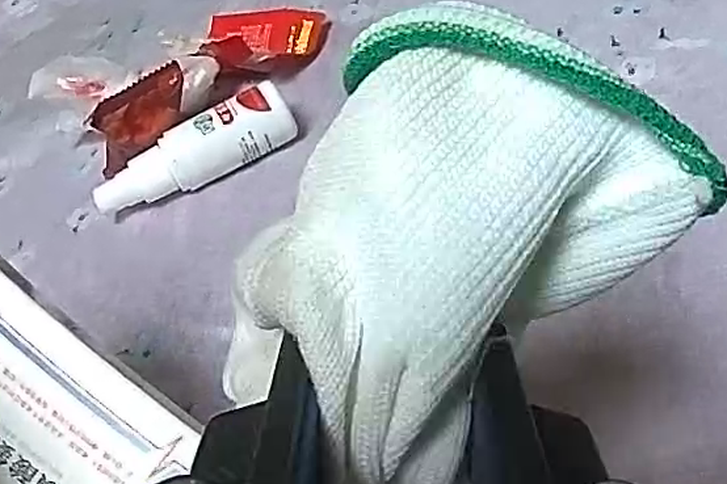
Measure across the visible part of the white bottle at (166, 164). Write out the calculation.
Actual size ≈ 10.1 cm
Edge pixels: (94, 201), (287, 105)
Apparent size = sqrt((287 - 94)^2 + (201 - 105)^2) = 216 px
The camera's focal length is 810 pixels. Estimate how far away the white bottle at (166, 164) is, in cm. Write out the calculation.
Distance from the camera = focal length * actual size / apparent size = 810 * 10.1 / 216 = 37.9 cm
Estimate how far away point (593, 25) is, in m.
0.386
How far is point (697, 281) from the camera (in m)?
0.240
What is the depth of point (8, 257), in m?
0.365
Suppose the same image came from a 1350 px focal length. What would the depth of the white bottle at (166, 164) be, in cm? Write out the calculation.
Distance from the camera = focal length * actual size / apparent size = 1350 * 10.1 / 216 = 63.1 cm
